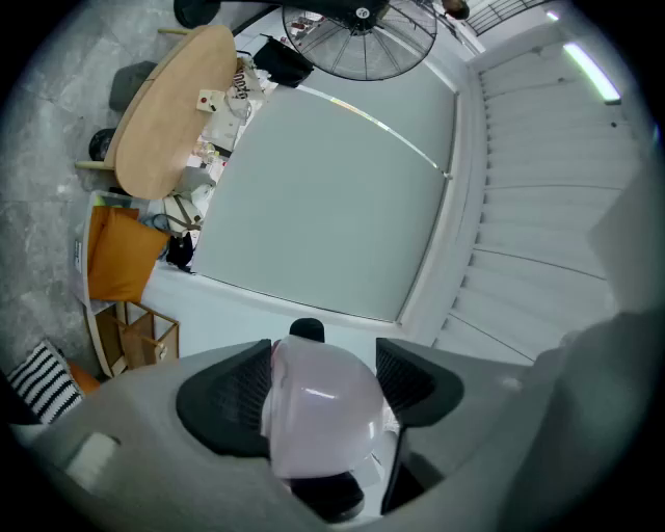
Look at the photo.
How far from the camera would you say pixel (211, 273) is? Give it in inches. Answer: Approx. 39.0 inches.
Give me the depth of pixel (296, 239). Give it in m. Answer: Approx. 1.148 meters.
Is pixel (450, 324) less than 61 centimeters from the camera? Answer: No.
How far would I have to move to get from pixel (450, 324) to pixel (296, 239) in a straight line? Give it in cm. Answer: Approx. 173.0 centimeters.
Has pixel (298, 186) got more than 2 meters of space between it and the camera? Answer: No.
